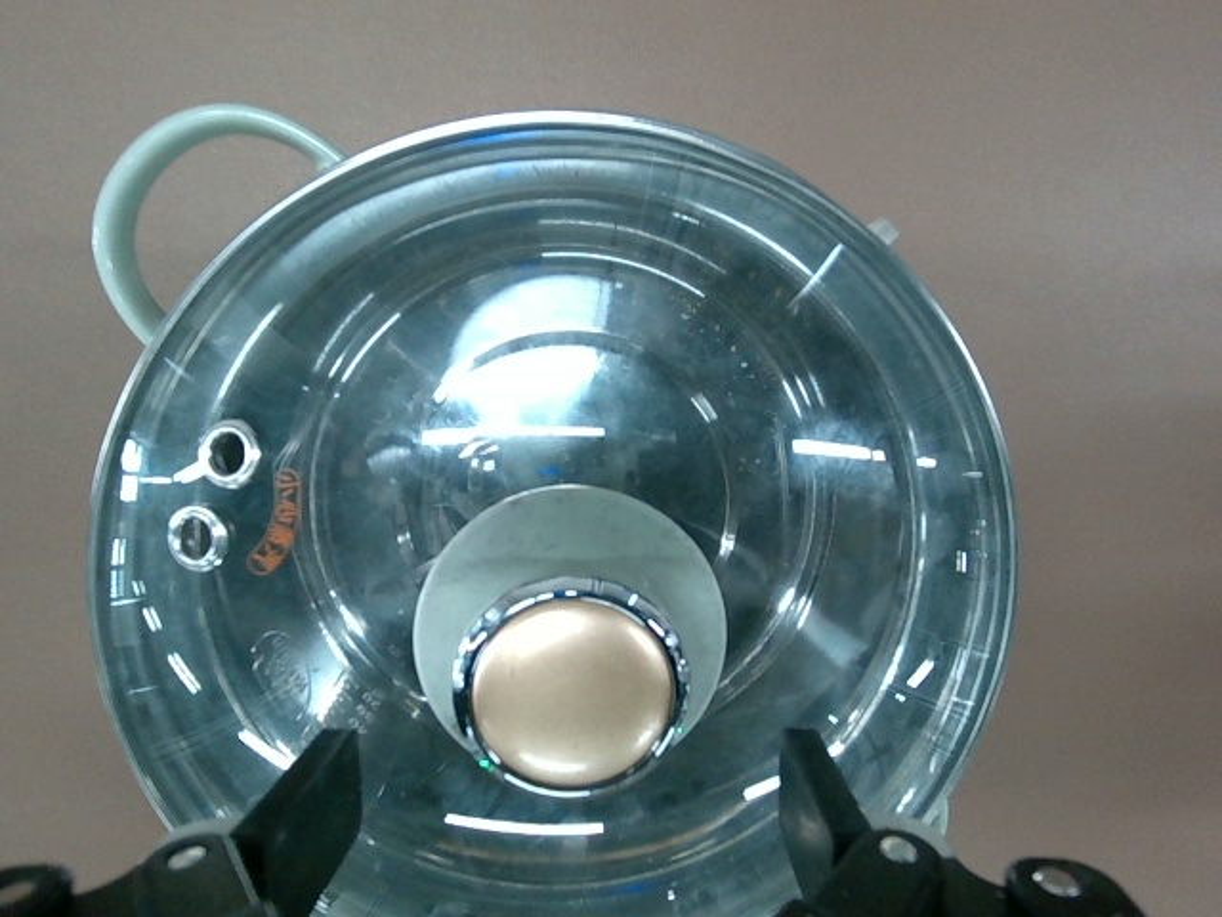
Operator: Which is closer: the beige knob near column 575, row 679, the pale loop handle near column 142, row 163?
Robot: beige knob
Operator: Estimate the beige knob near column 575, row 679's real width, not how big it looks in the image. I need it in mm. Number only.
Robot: 38
